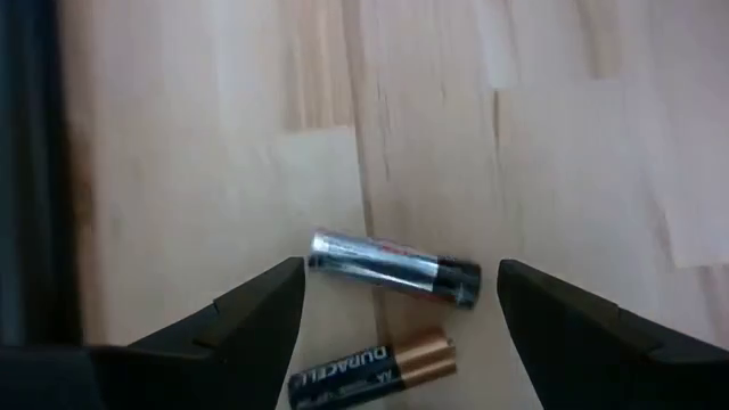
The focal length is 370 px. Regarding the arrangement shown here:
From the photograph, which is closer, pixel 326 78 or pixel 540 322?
pixel 540 322

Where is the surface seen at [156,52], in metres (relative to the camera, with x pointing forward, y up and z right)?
(0.123, 0.053, -0.071)

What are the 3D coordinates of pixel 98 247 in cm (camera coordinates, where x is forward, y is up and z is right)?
(12.1, -1.3, -8.9)

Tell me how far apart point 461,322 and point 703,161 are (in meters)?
0.092

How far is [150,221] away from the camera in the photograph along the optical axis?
12.1cm

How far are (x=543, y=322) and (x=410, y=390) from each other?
2.09 inches

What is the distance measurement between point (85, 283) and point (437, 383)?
0.389ft

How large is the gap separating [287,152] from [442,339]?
76mm

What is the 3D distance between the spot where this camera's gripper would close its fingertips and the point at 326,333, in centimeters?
3.2

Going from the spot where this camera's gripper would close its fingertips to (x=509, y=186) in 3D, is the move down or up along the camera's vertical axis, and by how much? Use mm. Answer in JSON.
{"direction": "up", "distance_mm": 26}

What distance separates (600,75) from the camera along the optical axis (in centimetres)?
11.8

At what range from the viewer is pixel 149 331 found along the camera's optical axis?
0.119 meters

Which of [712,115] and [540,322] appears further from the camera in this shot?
[712,115]

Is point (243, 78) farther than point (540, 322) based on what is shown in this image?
Yes

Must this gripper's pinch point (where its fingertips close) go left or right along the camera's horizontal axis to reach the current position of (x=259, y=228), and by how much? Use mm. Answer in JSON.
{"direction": "left", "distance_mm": 45}

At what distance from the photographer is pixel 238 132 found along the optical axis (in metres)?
0.121

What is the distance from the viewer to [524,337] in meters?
0.089

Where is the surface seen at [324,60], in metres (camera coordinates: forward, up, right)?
(0.122, 0.049, -0.015)

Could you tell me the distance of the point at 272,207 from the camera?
12.0cm

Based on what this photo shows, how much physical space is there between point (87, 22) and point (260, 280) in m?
0.114

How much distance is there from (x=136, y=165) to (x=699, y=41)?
0.616ft

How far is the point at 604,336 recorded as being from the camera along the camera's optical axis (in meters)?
0.063

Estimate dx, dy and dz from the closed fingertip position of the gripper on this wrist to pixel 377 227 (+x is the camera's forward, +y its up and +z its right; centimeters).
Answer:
(0.9, 1.3, -0.7)

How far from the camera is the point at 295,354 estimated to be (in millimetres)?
116

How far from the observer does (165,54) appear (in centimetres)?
12.3
